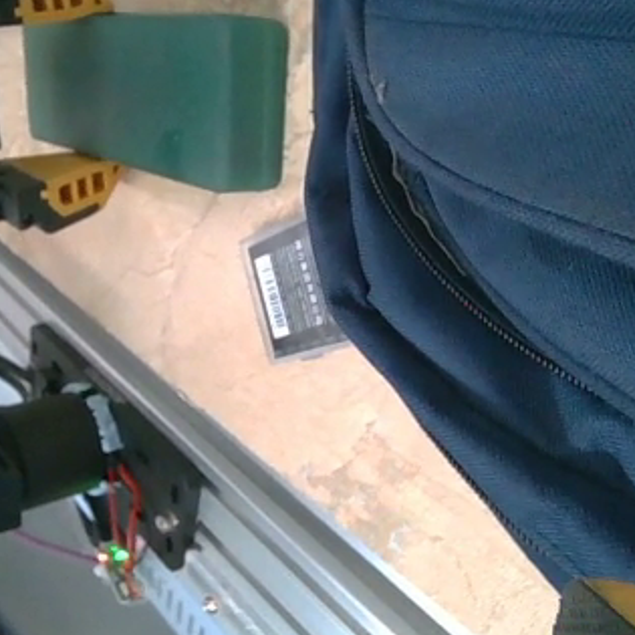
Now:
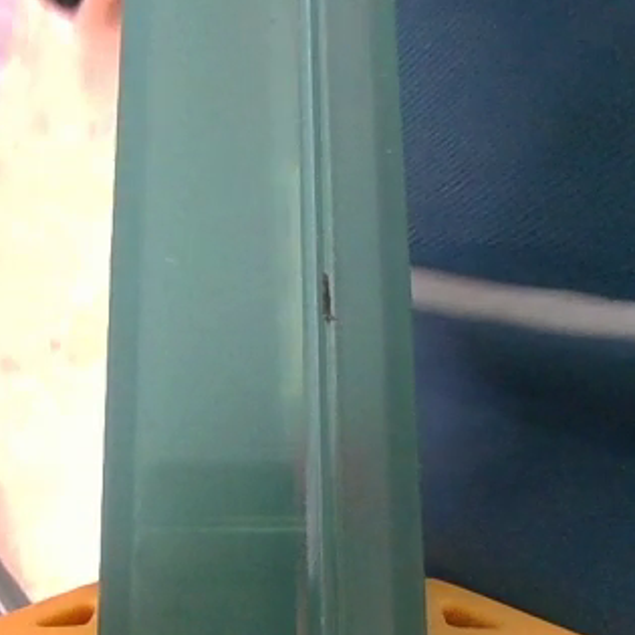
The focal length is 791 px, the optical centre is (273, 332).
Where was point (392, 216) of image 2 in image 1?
moved
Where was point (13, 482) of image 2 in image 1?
[94, 244]
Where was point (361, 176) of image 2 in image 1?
moved
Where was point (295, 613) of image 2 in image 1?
moved
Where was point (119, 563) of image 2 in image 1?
moved
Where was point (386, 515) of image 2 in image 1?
moved
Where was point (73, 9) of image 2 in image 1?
out of view
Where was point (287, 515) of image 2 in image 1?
moved
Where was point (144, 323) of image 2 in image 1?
moved
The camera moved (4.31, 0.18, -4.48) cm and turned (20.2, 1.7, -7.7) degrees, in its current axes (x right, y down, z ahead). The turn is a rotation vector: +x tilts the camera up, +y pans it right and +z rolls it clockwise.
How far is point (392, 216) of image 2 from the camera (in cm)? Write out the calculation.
In image 1: it moved, so can't triangulate
Estimated depth ≈ 6.1 cm
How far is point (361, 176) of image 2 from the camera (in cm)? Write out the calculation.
In image 1: it moved, so can't triangulate
Estimated depth ≈ 6.1 cm
